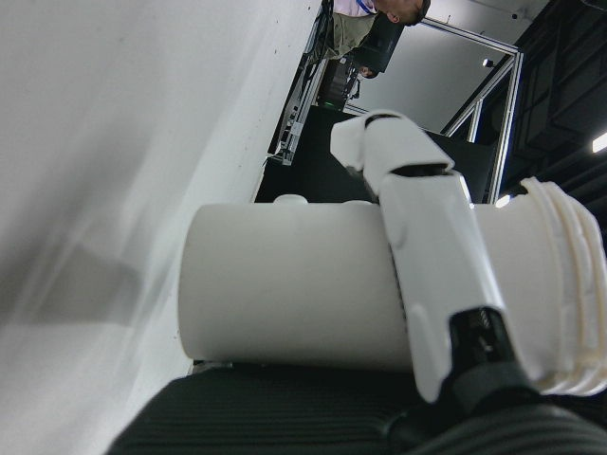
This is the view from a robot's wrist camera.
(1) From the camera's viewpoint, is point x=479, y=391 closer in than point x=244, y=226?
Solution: yes
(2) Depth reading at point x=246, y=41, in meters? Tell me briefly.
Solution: It's roughly 0.26m from the lens.
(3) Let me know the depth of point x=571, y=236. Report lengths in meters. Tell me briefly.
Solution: Roughly 0.11m.
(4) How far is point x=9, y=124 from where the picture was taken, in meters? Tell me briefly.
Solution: About 0.09m from the camera.
